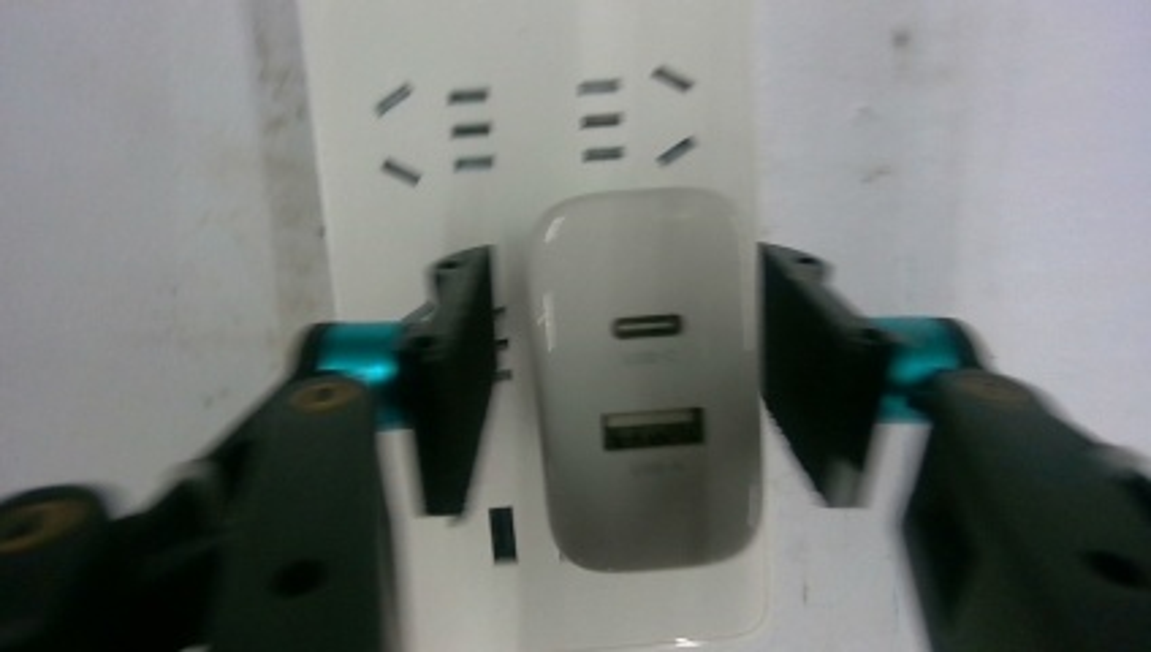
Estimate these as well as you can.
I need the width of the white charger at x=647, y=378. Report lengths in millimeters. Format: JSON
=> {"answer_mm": 35}
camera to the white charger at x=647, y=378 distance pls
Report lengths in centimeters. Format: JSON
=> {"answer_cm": 9.4}
